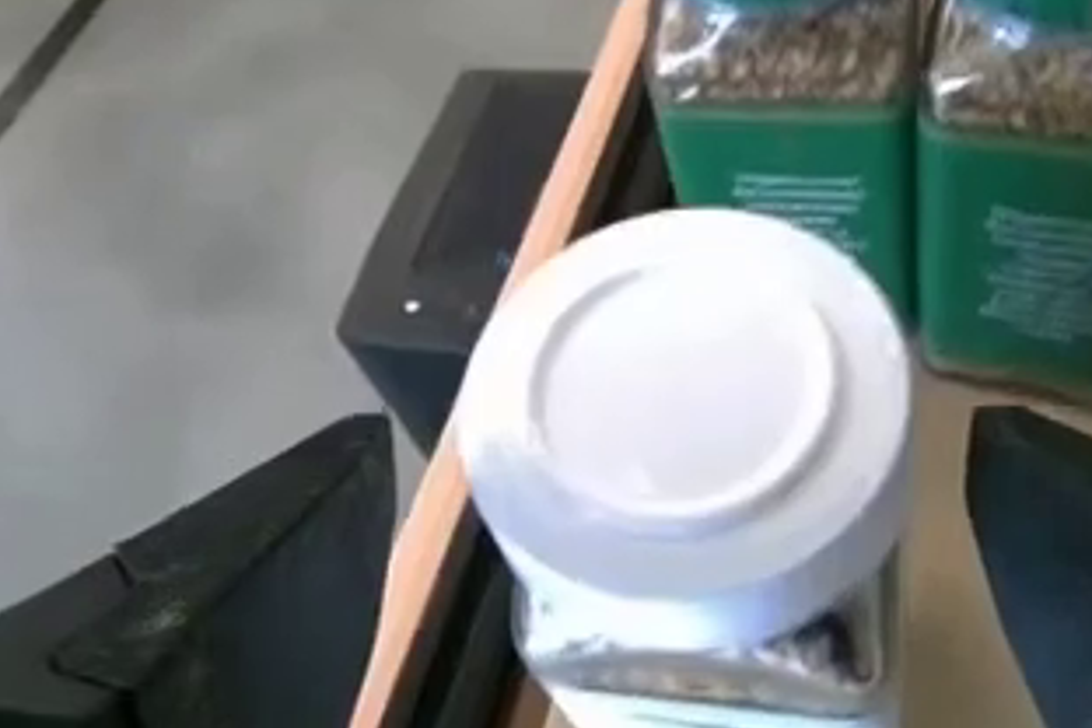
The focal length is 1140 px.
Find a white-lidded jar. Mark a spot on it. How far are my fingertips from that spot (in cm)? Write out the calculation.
Where the fingertips would meet: pixel (689, 461), depth ≈ 11.0 cm
White-lidded jar: pixel (691, 512), depth ≈ 9.9 cm
Ahead = object depth - fingertip depth = 9.9 - 11.0 = -1.1 cm
Right of the fingertips ≈ -0.1 cm
Down from the fingertips ≈ 0.3 cm
Distance = √(ahead² + right² + down²) = √((-1.1)² + (-0.1)² + 0.3²) = 1.1 cm
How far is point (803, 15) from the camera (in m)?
0.16
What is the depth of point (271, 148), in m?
1.60
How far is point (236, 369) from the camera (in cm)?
136.5
